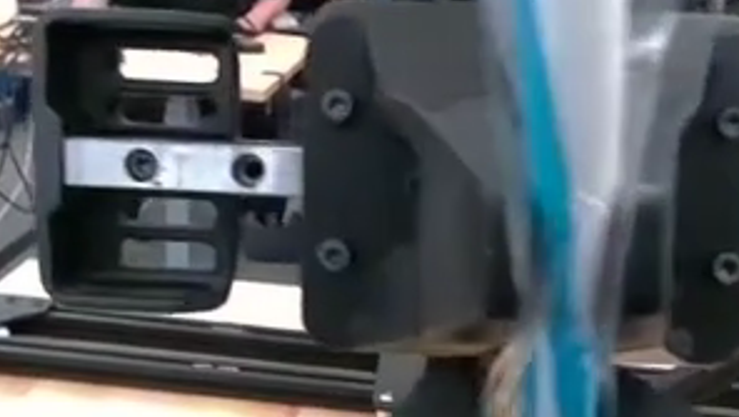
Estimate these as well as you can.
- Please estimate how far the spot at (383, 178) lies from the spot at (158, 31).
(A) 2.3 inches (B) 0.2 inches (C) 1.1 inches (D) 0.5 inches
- A
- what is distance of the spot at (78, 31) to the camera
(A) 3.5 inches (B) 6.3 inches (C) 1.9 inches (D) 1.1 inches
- B
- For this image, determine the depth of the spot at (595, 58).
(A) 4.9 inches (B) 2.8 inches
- B
